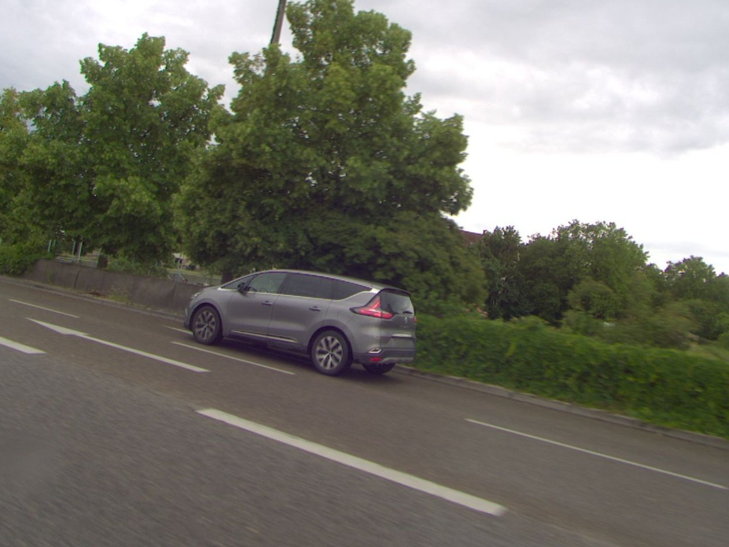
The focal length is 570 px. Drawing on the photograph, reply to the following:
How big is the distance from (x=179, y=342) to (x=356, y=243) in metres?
4.92

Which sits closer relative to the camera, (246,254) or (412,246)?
(412,246)

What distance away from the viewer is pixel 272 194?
1700 cm

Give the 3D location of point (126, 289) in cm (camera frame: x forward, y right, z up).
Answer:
(1758, -735, -48)

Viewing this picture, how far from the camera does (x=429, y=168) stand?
558 inches

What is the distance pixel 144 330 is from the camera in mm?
11824

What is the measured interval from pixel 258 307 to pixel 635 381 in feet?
22.1

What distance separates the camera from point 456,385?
10.9m

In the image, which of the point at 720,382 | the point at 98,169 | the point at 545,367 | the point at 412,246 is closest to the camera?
the point at 720,382

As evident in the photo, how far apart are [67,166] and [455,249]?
1376cm

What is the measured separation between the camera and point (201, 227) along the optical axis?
15.7m

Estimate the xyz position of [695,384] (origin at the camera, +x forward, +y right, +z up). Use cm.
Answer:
(953, 548, -177)

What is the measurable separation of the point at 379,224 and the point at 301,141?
2898 mm

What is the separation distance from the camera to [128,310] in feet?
53.4

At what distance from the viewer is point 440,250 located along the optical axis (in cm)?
1386

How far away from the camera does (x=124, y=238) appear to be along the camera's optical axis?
2011cm

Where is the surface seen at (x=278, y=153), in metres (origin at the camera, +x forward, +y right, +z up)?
(13.90, -2.12, 2.81)

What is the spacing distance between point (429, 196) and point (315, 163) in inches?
120

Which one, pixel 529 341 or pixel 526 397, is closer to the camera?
pixel 526 397

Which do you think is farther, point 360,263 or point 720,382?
point 360,263

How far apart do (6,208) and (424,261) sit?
22513mm

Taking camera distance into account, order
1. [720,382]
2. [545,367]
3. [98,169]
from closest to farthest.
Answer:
[720,382] < [545,367] < [98,169]

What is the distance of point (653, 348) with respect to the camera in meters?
10.9
